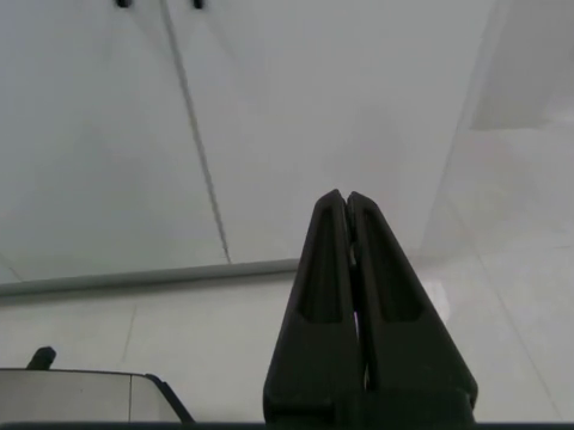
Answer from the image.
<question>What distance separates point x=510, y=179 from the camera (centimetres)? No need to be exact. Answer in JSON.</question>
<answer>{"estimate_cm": 105}</answer>
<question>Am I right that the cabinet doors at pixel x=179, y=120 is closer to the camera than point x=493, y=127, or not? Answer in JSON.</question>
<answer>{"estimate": true}</answer>
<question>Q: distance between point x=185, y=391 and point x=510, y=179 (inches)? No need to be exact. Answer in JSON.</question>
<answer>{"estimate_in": 38}</answer>
